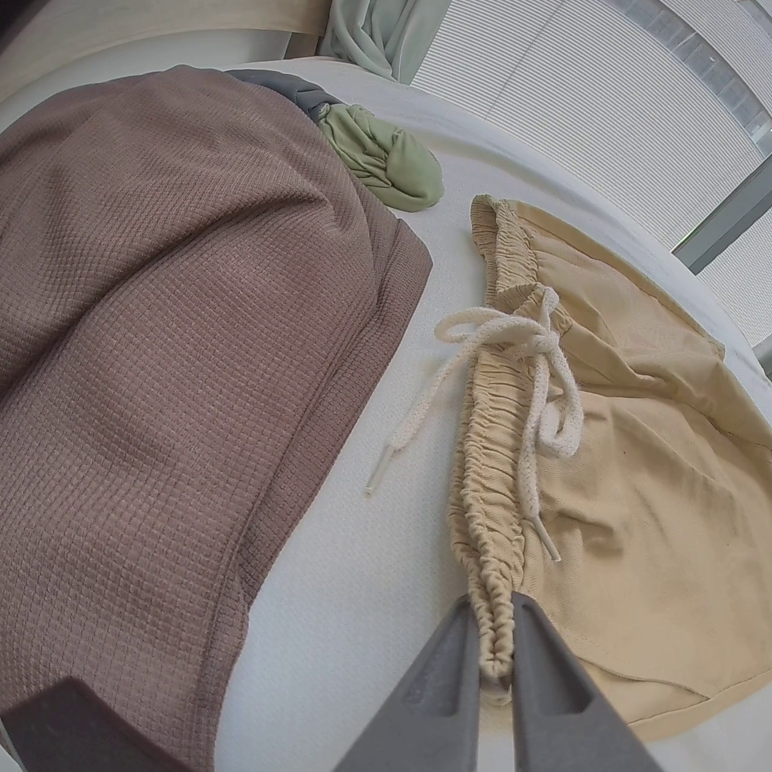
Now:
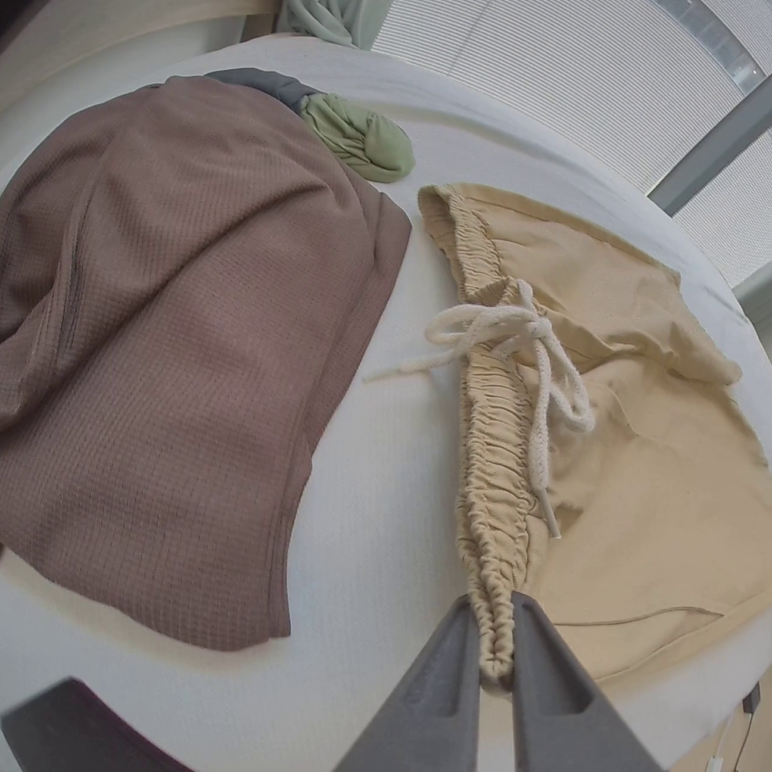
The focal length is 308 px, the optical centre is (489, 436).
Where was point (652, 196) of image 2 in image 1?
[676, 253]
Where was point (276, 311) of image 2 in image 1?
[218, 371]
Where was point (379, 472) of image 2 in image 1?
[353, 629]
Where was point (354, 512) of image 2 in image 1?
[314, 688]
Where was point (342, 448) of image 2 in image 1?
[300, 589]
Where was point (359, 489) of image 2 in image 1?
[322, 654]
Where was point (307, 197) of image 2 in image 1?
[295, 211]
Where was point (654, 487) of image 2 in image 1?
[703, 608]
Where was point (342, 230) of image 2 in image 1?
[335, 258]
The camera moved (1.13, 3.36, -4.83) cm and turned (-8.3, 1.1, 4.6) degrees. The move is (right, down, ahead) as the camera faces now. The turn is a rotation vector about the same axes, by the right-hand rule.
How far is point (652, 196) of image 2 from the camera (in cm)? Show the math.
In image 1: (676, 253)
Lens distortion: too large to triangulate
Depth by eye ≈ 106.6 cm
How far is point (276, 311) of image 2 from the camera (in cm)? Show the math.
In image 1: (218, 371)
Lens distortion: too large to triangulate
Depth by eye ≈ 11.8 cm
